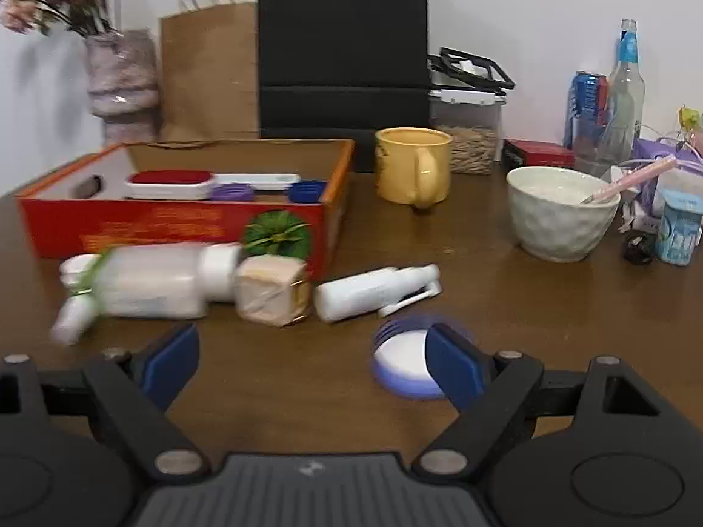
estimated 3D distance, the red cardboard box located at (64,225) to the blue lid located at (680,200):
63 centimetres
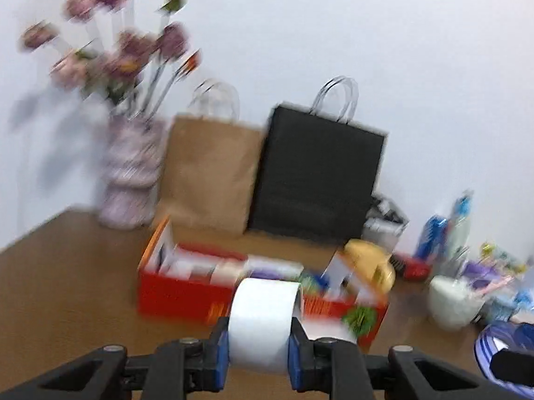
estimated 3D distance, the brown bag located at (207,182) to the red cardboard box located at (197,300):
39 centimetres
